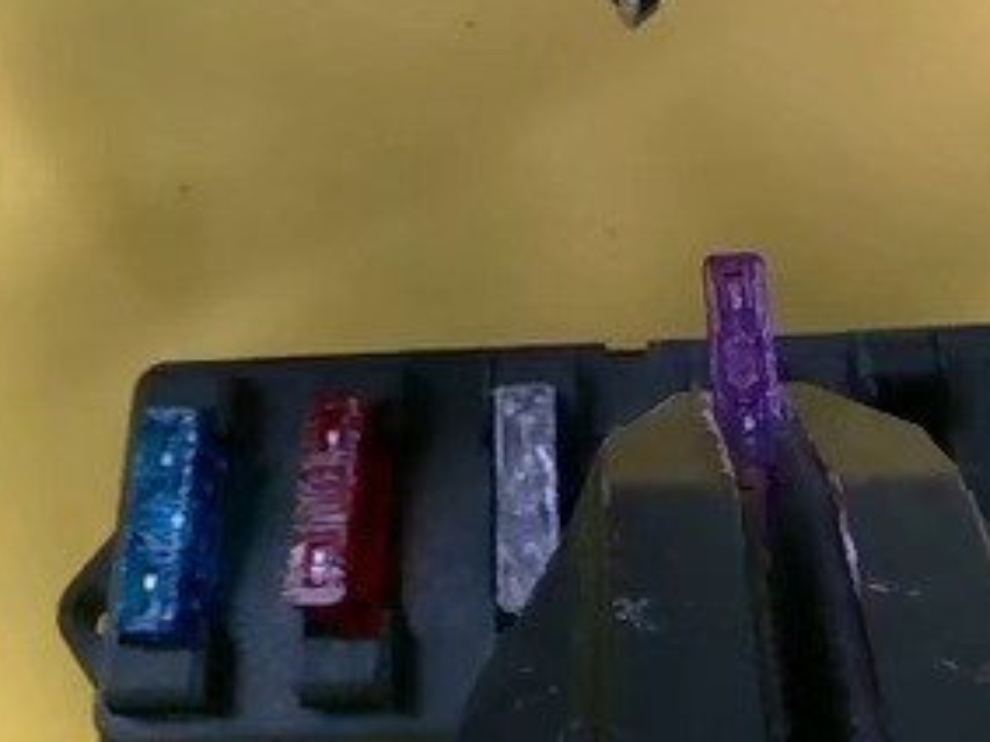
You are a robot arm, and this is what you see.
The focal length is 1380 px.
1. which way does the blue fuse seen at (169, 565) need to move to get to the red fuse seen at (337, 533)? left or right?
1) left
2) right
2
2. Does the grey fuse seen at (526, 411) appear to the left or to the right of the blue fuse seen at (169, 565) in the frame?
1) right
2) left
1
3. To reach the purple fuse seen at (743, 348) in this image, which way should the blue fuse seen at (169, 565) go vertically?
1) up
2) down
1
